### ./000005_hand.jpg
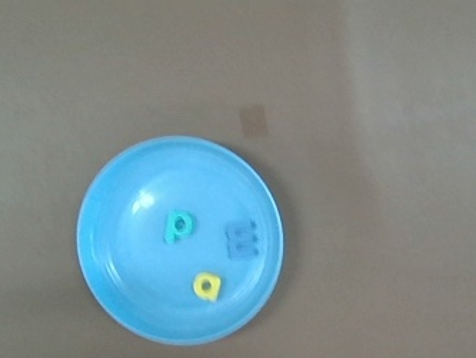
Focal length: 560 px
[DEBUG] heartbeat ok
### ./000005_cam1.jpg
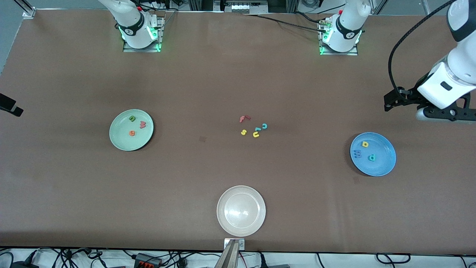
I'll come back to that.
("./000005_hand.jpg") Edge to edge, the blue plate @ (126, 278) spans 199 millimetres.
